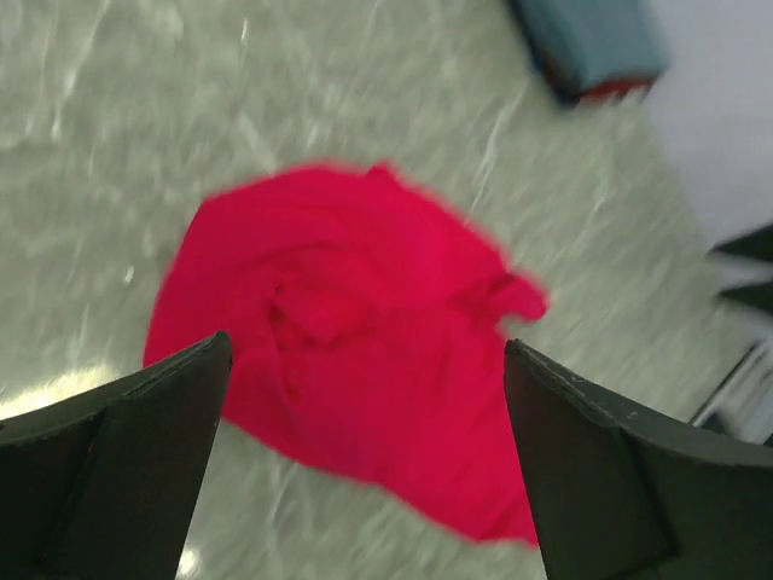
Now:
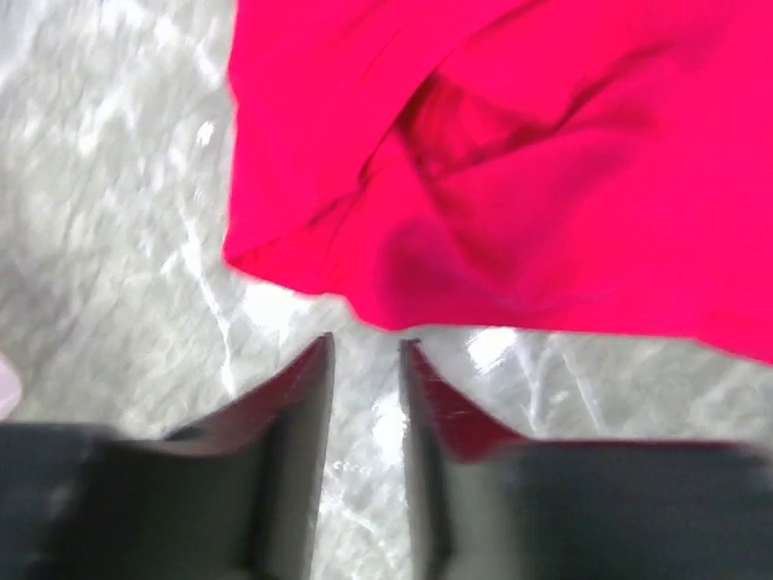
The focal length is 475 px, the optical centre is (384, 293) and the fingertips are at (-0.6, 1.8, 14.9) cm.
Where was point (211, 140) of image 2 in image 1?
[130, 283]
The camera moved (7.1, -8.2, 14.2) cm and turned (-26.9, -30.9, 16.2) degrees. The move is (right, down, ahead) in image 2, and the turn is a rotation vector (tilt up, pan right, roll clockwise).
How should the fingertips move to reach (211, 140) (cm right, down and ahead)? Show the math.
Same point in image 1: (130, 283)
Lens distortion: small
Corrected for the turn = (130, 283) rotated by (26.9, 30.9, -16.2) degrees = (373, 91)
Shift in x = 373 - 211 = 162 px
Pixels from centre = 373 - 384 = -11 px
Depth = (focal length * move right - pixels from centre * move ahead) / shift = (475 * 7.1 - (-11) * 14.2) / 162 = (3372.5 - (-156.2)) / 162 = 3528.7 / 162 = 21.8 cm
Right of the camera = (x - centre x) * depth / focal length = (211 - 384) * 21.8 / 475 = -7.9 cm
Down from the camera = (y - centre y) * depth / focal length = (140 - 293) * 21.8 / 475 = -7.0 cm
From the fingertips = (right, down, depth) - fingertips = (-7.9, -7.0, 21.8) - (-0.6, 1.8, 14.9) = (-7.3, -8.8, 6.9) cm
Would the fingertips close on that exact spot? no
